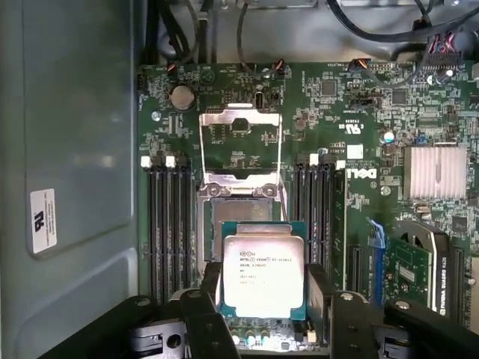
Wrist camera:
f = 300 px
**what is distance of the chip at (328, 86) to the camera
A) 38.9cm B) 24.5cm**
B

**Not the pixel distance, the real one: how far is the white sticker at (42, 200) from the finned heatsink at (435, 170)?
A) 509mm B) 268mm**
B

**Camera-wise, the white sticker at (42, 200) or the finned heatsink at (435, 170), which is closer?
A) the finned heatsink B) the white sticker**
B

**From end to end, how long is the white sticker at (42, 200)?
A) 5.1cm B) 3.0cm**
B

